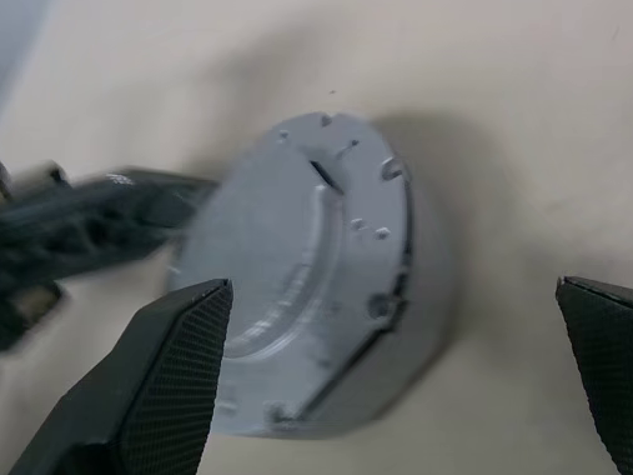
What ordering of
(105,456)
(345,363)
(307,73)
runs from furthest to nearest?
(307,73) → (345,363) → (105,456)

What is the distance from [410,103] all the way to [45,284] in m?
0.13

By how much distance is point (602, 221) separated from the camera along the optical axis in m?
0.11

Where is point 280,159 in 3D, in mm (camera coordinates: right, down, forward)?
(-10, -22, 142)

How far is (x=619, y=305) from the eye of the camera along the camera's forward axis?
0.07 m

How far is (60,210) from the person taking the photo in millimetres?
147

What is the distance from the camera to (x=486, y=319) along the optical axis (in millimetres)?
120

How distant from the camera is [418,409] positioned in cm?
12.3

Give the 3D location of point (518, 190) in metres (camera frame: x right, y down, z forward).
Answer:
(0.053, -0.012, 0.127)

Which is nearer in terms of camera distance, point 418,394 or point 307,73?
point 418,394

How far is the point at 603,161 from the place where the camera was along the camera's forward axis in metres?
0.12

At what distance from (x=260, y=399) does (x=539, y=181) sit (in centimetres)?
8.9

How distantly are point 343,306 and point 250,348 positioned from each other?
28 millimetres

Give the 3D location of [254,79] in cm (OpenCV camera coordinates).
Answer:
(-2.8, -7.2, 22.4)

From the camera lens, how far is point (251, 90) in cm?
22.2

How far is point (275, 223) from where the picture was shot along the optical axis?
132 millimetres

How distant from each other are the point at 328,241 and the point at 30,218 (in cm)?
9.0

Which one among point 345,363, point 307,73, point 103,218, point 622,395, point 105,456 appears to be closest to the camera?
point 105,456

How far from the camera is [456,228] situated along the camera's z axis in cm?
13.4

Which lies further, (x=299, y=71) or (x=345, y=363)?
(x=299, y=71)

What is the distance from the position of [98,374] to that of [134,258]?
0.10 m
